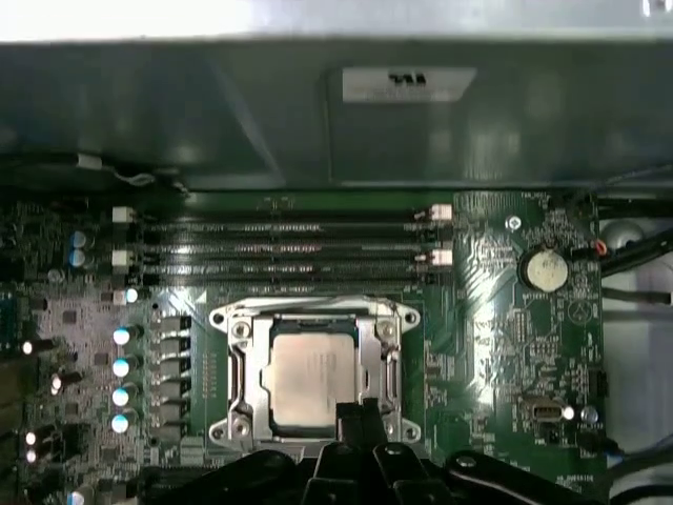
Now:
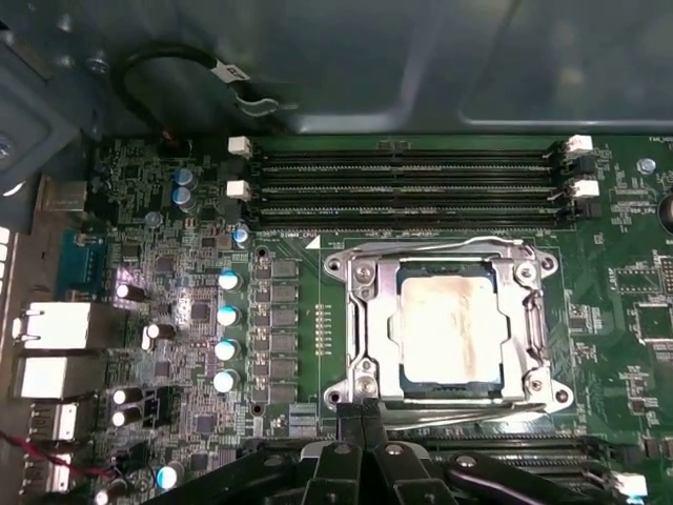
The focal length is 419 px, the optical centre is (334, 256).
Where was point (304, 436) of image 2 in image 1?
[193, 464]
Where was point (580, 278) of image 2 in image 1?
[441, 330]
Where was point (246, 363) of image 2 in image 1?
[143, 403]
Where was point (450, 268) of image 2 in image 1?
[320, 324]
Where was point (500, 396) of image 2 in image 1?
hidden
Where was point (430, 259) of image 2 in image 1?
[301, 316]
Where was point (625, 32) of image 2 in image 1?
[447, 144]
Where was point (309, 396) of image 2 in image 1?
[197, 431]
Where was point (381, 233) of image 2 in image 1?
[262, 288]
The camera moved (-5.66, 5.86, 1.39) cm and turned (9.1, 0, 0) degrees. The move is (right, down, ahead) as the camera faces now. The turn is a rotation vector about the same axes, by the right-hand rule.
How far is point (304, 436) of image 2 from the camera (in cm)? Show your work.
Match in image 1: (193, 464)
Lens distortion: small
Without the rotation = (193, 464) rotated by (-9.1, 0, 0) degrees = (179, 555)
Parallax in x = 179 - 304 = -125 px
Pixels from centre = 179 - 334 = -155 px
Depth = (focal length · move right - pixels from centre · move ahead) / parallax = (419 · (-5.66) - (-155) · 1.39) / (-125) = (-2371.54 - (-215.45)) / (-125) = -2156.09 / (-125) = 17.2 cm
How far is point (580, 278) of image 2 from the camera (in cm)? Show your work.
Match in image 1: (441, 330)
Lens distortion: small
Without the rotation = (441, 330) rotated by (-9.1, 0, 0) degrees = (446, 401)
Parallax in x = 446 - 580 = -134 px
Pixels from centre = 446 - 334 = 112 px
Depth = (focal length · move right - pixels from centre · move ahead) / parallax = (419 · (-5.66) - 112 · 1.39) / (-134) = (-2371.54 - 155.68) / (-134) = -2527.22 / (-134) = 18.9 cm
